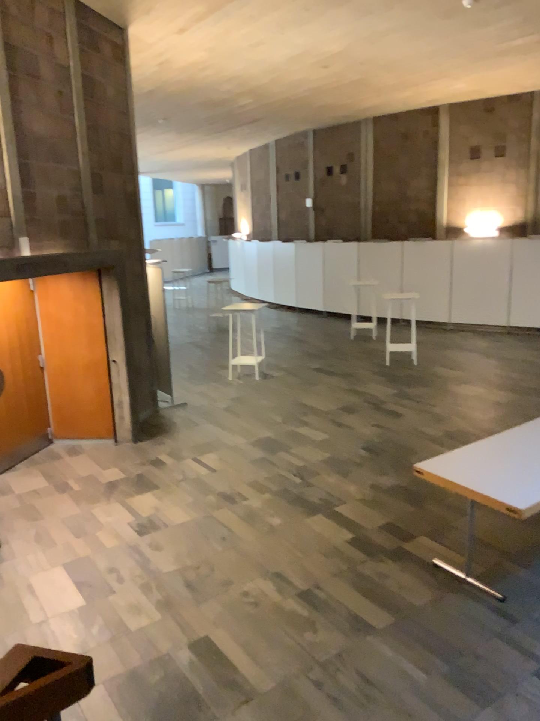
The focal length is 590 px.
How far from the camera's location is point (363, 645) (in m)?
3.51

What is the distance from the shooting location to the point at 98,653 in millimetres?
3510

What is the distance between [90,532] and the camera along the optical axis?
4.88 m

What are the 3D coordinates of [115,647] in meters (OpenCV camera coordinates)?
(-0.92, 1.77, 3.56)

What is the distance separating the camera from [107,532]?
4.86m

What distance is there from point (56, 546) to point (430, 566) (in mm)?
2866

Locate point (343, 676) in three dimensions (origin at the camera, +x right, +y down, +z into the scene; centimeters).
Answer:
(41, 178, 327)

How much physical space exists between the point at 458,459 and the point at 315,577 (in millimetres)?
1333

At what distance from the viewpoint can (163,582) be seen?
4184 millimetres

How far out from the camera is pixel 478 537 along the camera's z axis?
4.58 m

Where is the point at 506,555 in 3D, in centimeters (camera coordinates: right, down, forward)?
(174, 148, 435)

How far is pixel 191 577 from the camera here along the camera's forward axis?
4238 millimetres

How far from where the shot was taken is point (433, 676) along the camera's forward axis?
3250 mm

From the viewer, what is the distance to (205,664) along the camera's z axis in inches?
134
